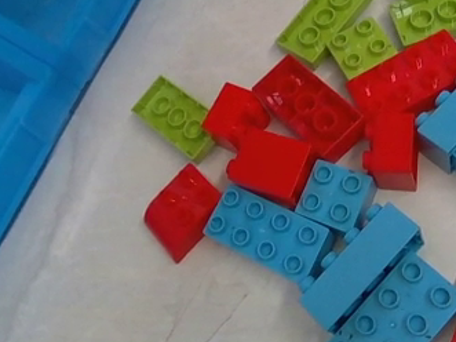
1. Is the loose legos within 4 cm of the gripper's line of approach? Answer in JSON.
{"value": false}
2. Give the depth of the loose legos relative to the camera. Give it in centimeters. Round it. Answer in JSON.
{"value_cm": 27}
